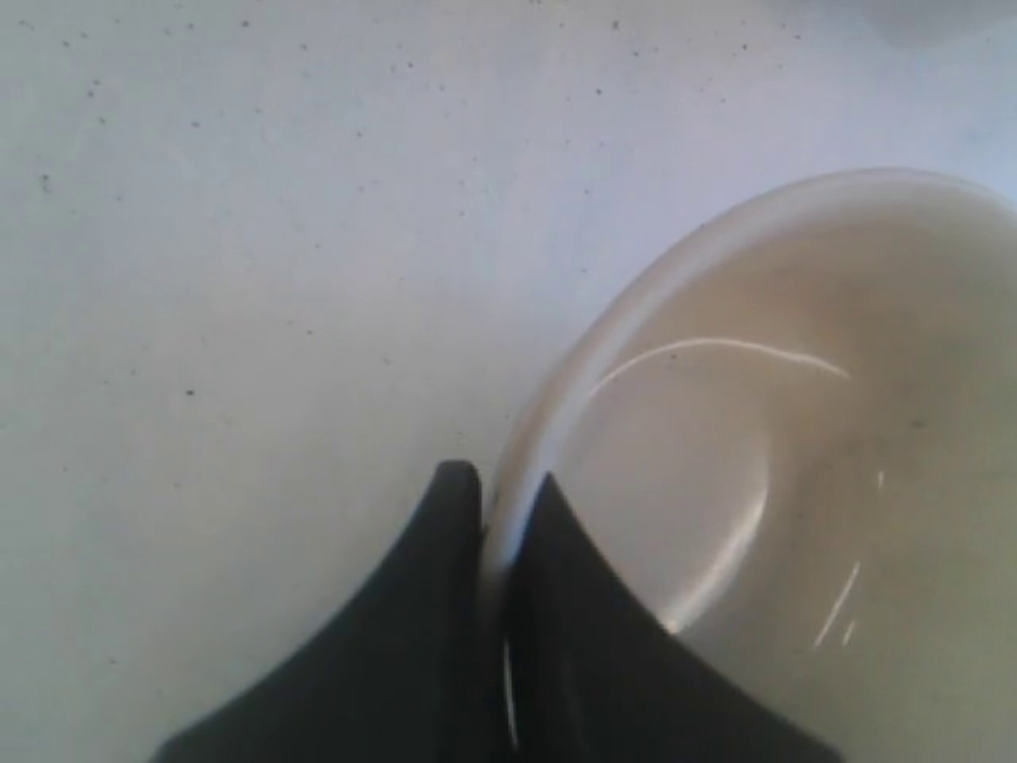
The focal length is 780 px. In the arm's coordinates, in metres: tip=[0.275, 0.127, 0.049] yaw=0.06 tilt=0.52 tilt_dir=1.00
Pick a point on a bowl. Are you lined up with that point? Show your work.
Bowl: at (795, 447)
Spot straight below the gripper: (425, 509)
Offset right in the picture ≈ 0.076 m
Offset up in the picture ≈ 0.014 m
Picture right, in the arm's axes = (cos(yaw), sin(yaw)) = (cos(0.06), sin(0.06)) = (0.998, 0.060)
Picture up, in the arm's axes = (-sin(yaw), cos(yaw)) = (-0.060, 0.998)
Move = offset right × picture right + offset up × picture up = 0.076 × (0.998, 0.060) + 0.014 × (-0.060, 0.998) = (0.075, 0.019) m
New position = tip + move = (0.275, 0.127) + (0.075, 0.019) = (0.350, 0.146) m
Distance to move = √(0.075² + 0.019²) = 0.077 m
Lined up (within 0.02 m)? 0.077 ≥ 0.02, so no
